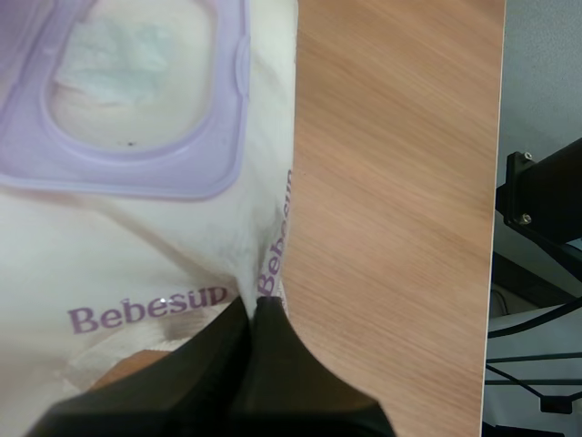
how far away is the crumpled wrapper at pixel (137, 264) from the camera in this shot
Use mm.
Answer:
Estimated at 106 mm.
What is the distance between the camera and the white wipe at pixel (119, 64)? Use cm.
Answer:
It's 12.0 cm away.
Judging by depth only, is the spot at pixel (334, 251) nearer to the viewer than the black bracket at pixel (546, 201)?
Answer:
yes
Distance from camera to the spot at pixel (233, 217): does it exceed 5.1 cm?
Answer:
yes
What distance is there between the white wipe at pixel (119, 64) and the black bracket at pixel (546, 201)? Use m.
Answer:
That's roughly 0.272 m.
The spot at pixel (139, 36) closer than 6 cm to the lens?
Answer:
no
